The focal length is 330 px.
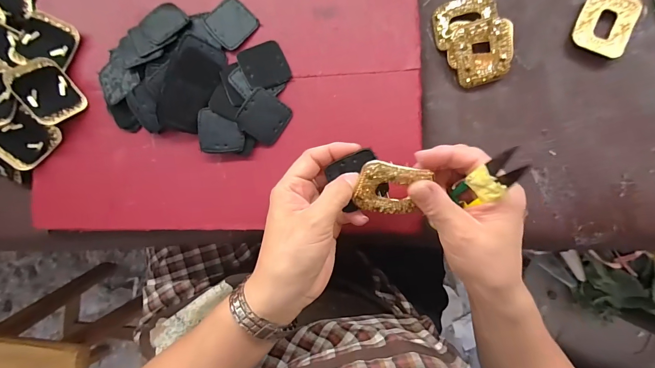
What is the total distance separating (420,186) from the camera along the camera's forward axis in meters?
0.222

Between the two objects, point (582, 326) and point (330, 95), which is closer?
point (330, 95)

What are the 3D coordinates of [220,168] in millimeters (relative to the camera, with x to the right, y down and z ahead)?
(-107, -15, 325)

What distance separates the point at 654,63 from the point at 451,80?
7.22 inches

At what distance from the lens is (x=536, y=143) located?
1.012 ft

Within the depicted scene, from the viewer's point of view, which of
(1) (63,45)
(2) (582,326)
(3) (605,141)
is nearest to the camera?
(3) (605,141)

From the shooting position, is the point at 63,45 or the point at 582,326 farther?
the point at 582,326

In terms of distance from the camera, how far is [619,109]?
0.304 meters

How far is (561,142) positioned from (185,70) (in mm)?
357

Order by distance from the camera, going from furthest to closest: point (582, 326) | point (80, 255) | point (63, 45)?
1. point (80, 255)
2. point (582, 326)
3. point (63, 45)

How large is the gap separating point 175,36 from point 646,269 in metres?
1.005

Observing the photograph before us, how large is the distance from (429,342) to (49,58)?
45.9 cm

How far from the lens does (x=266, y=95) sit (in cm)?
31.3

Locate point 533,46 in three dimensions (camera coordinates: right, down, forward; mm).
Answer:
(197, -132, 312)

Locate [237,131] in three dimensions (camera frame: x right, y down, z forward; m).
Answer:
(-0.087, -0.050, 0.313)

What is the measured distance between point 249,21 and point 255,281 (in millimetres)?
251

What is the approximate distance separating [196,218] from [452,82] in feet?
0.951

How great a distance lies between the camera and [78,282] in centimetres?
97.0

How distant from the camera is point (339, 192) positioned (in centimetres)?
24.3

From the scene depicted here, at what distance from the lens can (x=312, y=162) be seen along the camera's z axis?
262 mm

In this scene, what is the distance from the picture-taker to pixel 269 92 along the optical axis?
1.031ft

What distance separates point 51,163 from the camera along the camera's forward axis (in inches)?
13.59
